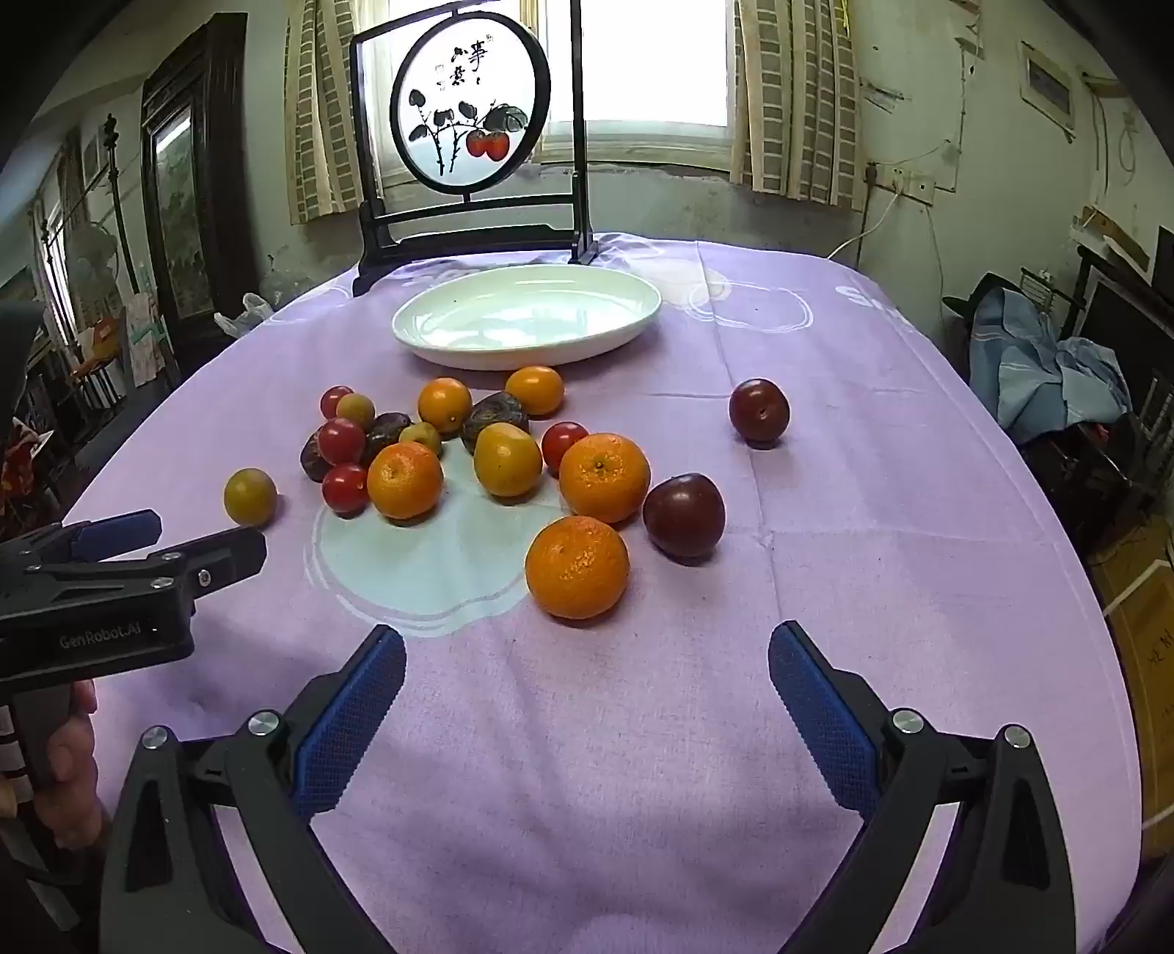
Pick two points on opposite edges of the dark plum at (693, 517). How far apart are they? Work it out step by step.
Actual span ≈ 3.8 cm
Opposite edges: (648, 533), (725, 507)
Apparent span = sqrt((725 - 648)^2 + (533 - 507)^2) = 81 px
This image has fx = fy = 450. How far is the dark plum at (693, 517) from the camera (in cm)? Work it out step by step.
Distance = focal length * actual span / apparent span = 450 * 3.8 / 81 = 21.1 cm
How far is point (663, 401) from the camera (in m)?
0.318
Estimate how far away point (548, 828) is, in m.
0.127
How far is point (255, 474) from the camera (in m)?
0.228
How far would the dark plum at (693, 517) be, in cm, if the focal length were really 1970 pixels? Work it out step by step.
Distance = focal length * actual span / apparent span = 1970 * 3.8 / 81 = 92.4 cm
